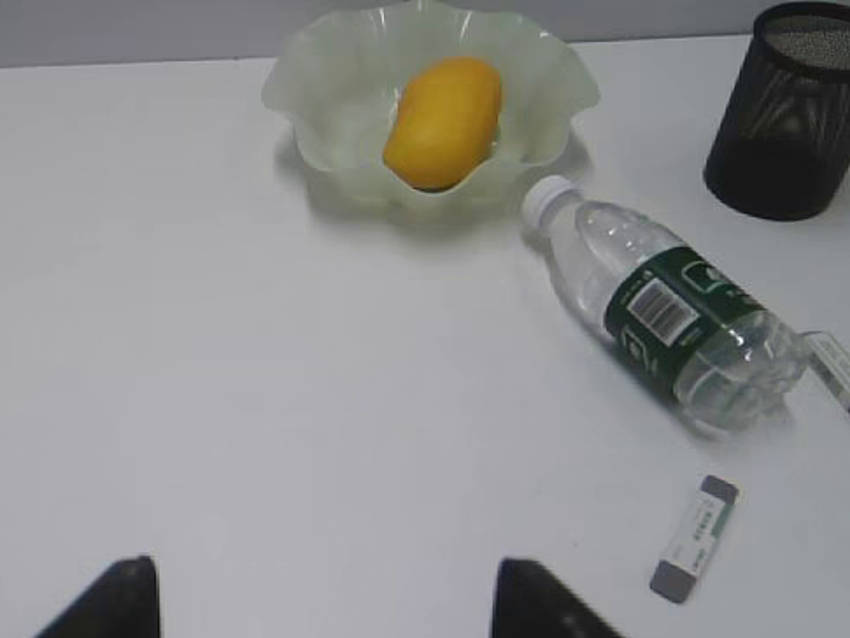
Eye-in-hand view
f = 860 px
Operator: width of the mango?
Robot: 62 mm.
Operator: Okay, and how long is the bottle?
Robot: 177 mm.
Operator: Kindly provide the distance between the bottle seen at (637, 284) and the mango seen at (449, 109).
Robot: 181 mm.
Operator: What depth does the camera see the mango at?
Robot: 543 mm.
Operator: How far into the scene is the bottle, counting from the camera?
Robot: 434 mm.
